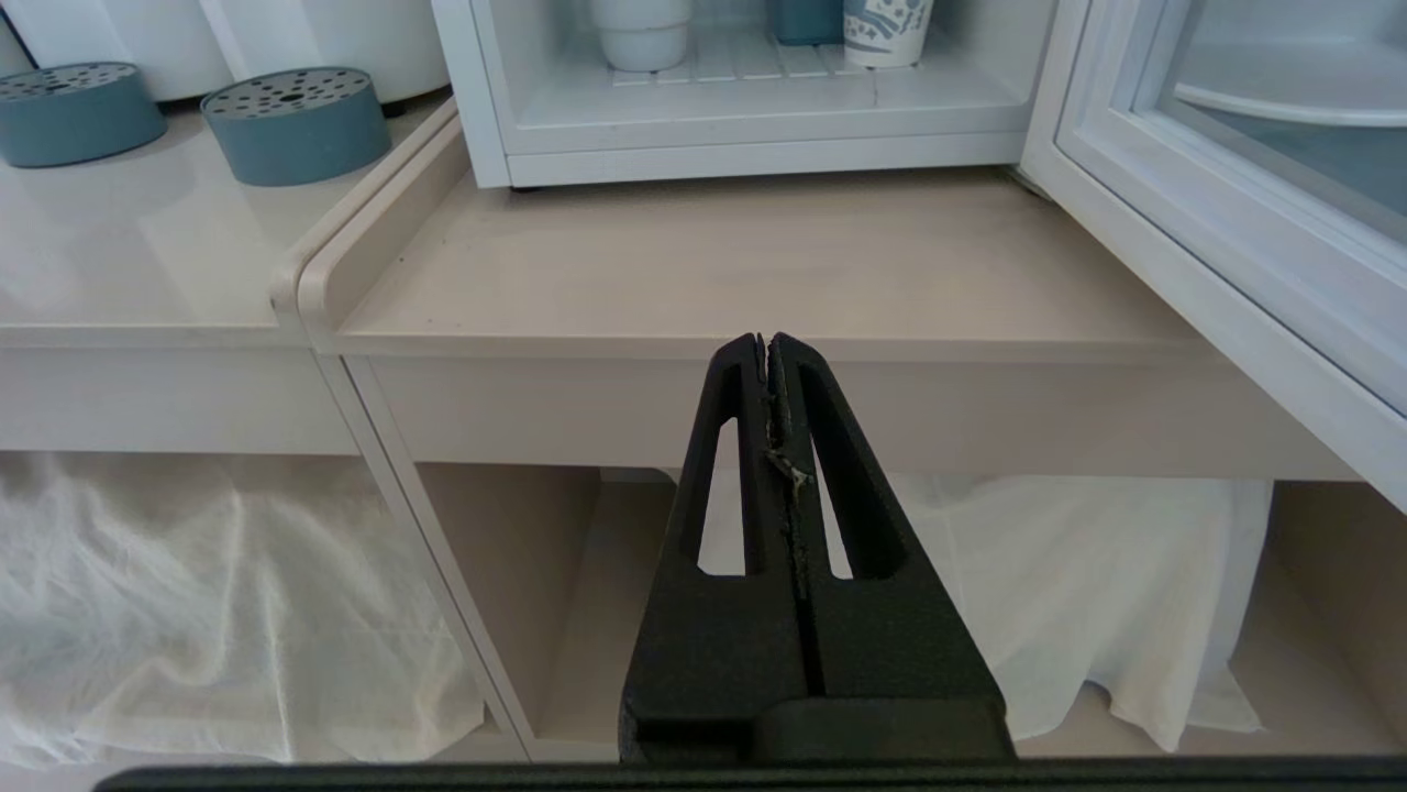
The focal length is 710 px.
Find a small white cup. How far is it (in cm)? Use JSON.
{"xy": [882, 40], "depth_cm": 46.5}
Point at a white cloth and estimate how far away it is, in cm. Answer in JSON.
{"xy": [222, 623], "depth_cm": 69.6}
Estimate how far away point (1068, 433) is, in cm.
37.4
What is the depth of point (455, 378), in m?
0.38
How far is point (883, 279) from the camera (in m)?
0.38
